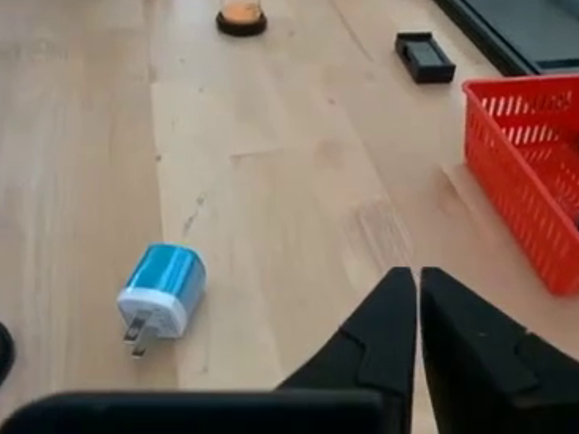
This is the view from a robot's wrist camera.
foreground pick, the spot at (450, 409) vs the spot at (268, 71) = spot at (450, 409)
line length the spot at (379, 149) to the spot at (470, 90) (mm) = 76
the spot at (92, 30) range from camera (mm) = 466
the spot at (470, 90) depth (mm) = 323
